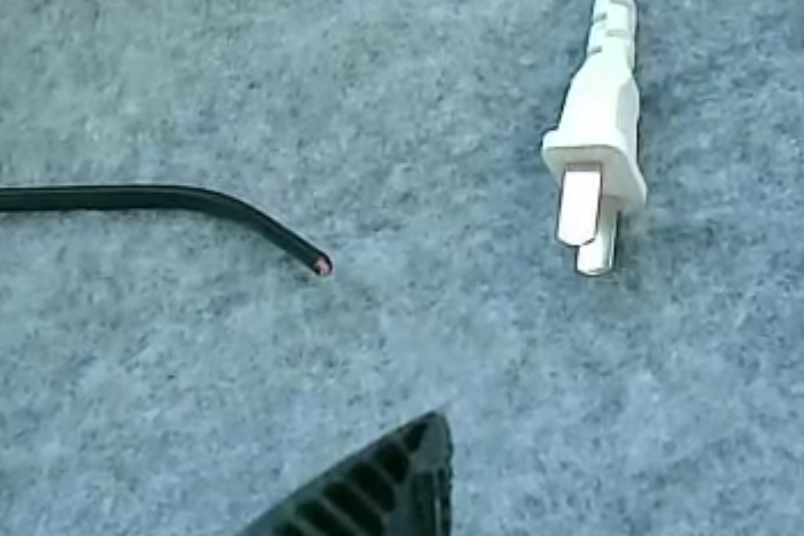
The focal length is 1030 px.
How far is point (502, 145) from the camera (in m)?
0.197
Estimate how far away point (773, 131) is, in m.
0.186
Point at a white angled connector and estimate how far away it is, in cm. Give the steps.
Pixel: (587, 152)
Edges: (587, 47), (598, 274)
Apparent size = √((598 − 587)² + (274 − 47)²) = 227 px
Actual size ≈ 4.1 cm
Depth = focal length × actual size ÷ apparent size = 1030 × 4.1 ÷ 227 = 18.6 cm
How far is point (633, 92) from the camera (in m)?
0.185
